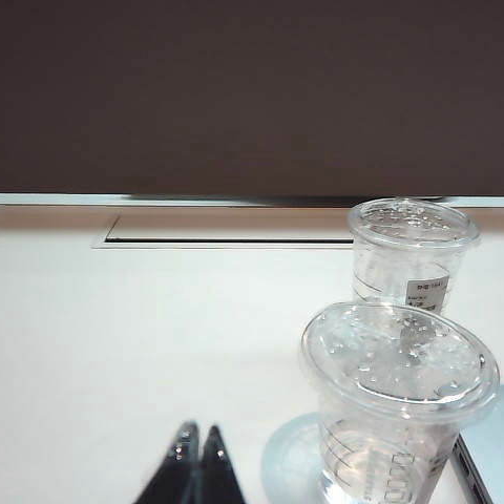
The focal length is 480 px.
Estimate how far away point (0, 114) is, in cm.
65.4
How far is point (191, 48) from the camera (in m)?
0.625
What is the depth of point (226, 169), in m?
0.707
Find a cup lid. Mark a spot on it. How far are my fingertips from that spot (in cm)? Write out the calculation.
Where the fingertips would meet: at (202, 444), depth ≈ 9.5 cm
Cup lid: at (400, 361), depth ≈ 23.1 cm
Forward = object depth - fingertip depth = 23.1 - 9.5 = 13.6 cm
Right of the fingertips ≈ 8.2 cm
Down from the fingertips ≈ 1.5 cm
Distance = √(forward² + right² + down²) = √(13.6² + 8.2² + 1.5²) = 16.0 cm
